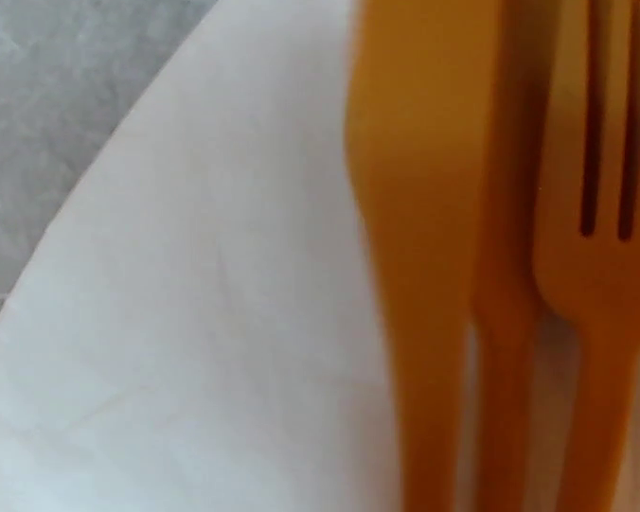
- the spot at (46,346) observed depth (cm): 11.0
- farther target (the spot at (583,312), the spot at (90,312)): spot at (90,312)
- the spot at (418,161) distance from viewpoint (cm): 6.1
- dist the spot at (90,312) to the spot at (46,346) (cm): 1.4
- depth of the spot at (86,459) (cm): 11.1
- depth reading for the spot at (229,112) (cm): 9.2
